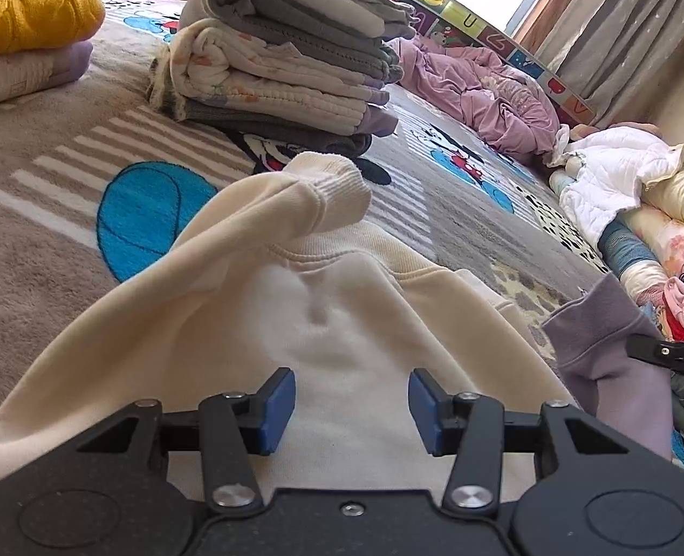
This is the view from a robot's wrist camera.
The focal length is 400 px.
The camera depth at the surface at <240, 377> is 0.154 m.
The camera sees the ribbed cuff at <335, 181> at a depth of 0.170 m.
Straight-line distance, the ribbed cuff at <335, 181> to the surface at <472, 101>: 1.320 m.
The distance of the surface at <221, 62> from the cream sweatshirt at <341, 316> is about 0.240 m.
From the viewpoint of this photo, the cream sweatshirt at <341, 316> is 0.208 m away.
The image puts the surface at <144, 121> at a depth of 0.284 m.
